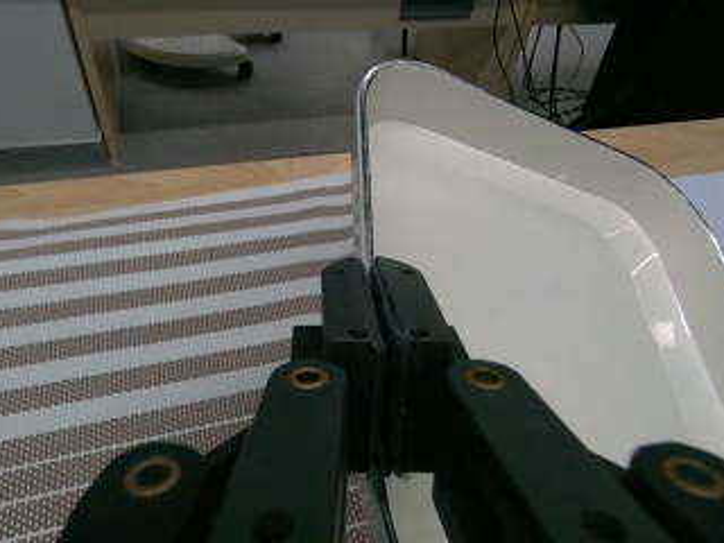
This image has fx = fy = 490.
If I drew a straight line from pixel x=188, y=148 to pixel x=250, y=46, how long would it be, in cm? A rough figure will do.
71 cm

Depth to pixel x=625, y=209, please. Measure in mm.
255 mm

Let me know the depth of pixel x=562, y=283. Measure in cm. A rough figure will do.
21 cm

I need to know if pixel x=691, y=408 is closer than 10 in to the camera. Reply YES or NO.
YES

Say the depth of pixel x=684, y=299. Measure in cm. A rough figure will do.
23 cm

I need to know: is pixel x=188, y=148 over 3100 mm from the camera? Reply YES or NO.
NO

